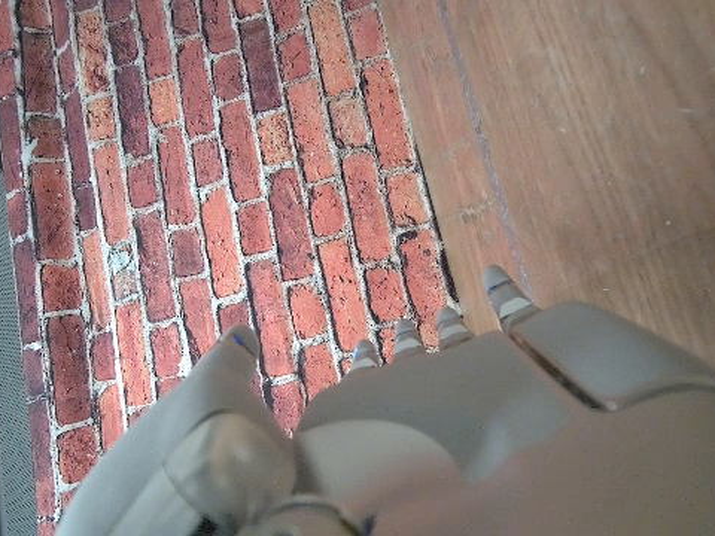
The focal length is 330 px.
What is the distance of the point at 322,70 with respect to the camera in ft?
2.017

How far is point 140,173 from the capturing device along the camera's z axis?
640 mm

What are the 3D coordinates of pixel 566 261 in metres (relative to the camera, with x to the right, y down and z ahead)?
(0.128, -0.004, 0.203)

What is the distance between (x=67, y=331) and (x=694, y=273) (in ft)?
2.770

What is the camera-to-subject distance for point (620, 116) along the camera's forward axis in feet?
0.458

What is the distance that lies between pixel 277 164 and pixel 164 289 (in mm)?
295

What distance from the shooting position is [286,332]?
22.26 inches

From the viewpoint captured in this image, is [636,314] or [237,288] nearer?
[636,314]

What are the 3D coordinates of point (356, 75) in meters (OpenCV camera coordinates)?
(-0.002, -0.318, 0.605)

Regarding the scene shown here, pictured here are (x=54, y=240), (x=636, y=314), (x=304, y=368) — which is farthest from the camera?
(x=54, y=240)

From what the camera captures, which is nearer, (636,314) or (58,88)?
(636,314)

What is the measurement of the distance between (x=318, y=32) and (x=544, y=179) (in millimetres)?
580

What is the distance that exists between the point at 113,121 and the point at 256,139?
304 millimetres

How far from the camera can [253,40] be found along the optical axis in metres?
0.642

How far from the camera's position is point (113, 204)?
2.104ft

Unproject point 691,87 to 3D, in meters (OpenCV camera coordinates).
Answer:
(0.109, -0.054, 0.109)

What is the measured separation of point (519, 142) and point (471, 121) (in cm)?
9.1

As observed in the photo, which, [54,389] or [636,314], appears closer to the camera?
[636,314]

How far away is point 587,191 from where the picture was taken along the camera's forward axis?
171 mm

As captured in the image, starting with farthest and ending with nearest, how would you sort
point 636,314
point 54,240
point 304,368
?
point 54,240, point 304,368, point 636,314

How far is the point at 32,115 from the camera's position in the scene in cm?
67.7

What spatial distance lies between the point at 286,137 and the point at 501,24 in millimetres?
455

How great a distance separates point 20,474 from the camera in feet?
3.419
